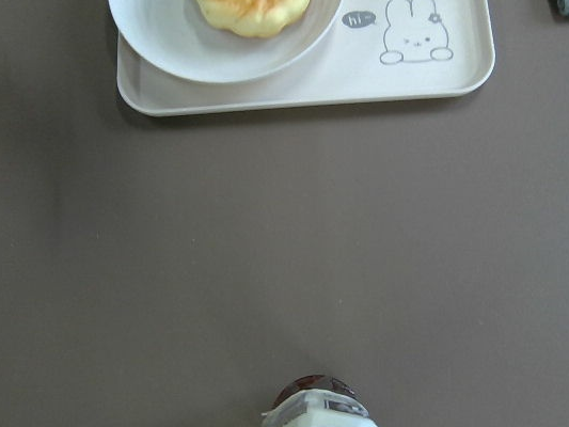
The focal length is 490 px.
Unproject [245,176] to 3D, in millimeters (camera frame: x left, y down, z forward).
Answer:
(30, -28, 380)

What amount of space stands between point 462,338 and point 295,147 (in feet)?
0.611

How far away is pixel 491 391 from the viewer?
337mm

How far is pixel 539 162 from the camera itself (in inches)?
14.69

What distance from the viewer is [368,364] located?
0.344 metres

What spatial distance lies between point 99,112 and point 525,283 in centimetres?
34.9

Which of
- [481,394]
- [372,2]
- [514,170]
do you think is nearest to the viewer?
[481,394]

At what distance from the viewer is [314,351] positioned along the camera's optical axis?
348mm

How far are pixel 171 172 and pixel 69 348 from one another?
149 mm

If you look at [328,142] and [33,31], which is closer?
[328,142]

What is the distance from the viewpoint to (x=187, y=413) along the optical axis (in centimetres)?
34.1

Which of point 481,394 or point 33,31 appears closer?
point 481,394

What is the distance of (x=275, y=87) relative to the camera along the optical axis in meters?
0.394

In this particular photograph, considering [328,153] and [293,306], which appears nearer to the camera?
[293,306]

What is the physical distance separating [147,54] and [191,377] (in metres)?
0.243

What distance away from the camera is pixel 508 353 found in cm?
34.2

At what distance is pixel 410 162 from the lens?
377 millimetres

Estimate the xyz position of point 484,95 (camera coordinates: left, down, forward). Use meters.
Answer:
(-0.156, -0.092, 0.387)

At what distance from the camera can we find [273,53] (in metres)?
0.401

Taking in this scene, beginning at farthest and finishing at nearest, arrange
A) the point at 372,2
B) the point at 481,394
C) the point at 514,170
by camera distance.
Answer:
the point at 372,2 > the point at 514,170 > the point at 481,394

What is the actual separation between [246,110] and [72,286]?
0.618 feet

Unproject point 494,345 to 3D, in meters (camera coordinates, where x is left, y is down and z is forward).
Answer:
(-0.148, 0.093, 0.344)

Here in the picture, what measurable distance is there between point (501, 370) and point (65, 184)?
35.0 cm
